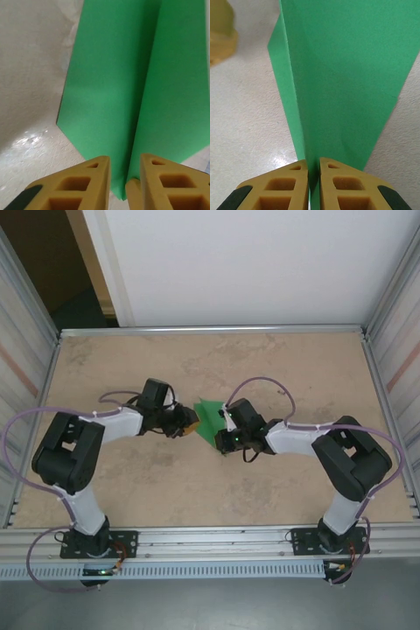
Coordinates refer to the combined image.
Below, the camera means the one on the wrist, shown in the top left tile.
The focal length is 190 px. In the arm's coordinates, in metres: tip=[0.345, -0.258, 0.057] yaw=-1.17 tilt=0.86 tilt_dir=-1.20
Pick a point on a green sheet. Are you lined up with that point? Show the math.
Green sheet: pixel (109, 76)
Going straight down, the gripper lands at: (76, 130)
Gap right in the picture ≈ 0.028 m
Gap up in the picture ≈ 0.028 m
Picture right, in the arm's axes = (cos(yaw), sin(yaw)) = (cos(-1.17), sin(-1.17)) = (0.390, -0.921)
Picture up, in the arm's axes = (-sin(yaw), cos(yaw)) = (0.921, 0.390)
Move = gap right × picture right + gap up × picture up = 0.028 × (0.390, -0.921) + 0.028 × (0.921, 0.390) = (0.037, -0.015) m
New position = tip + move = (0.345, -0.258) + (0.037, -0.015) = (0.382, -0.273) m
Distance to move = √(0.037² + (-0.015)²) = 0.040 m
Lined up (within 0.02 m)? 0.040 ≥ 0.02, so no
